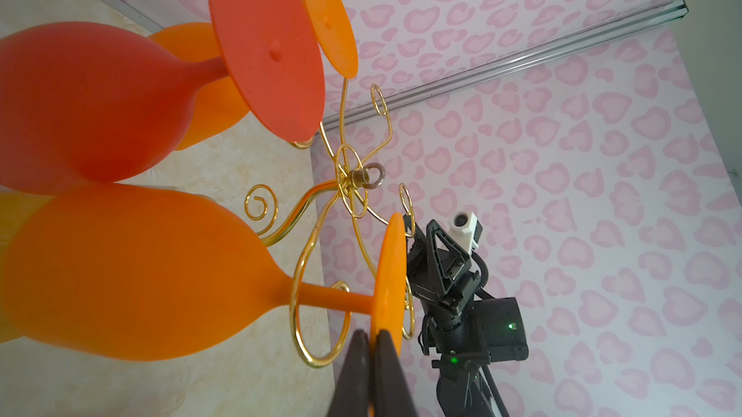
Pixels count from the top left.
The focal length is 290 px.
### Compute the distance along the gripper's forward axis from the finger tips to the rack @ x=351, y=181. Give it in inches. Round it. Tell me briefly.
6 inches more.

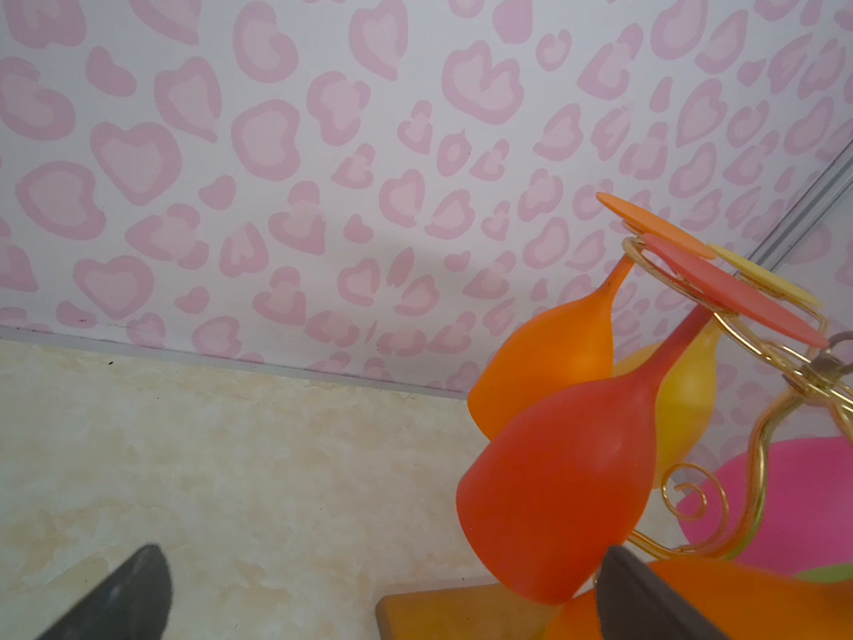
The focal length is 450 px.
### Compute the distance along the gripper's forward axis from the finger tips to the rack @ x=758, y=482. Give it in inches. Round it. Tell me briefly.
5 inches more.

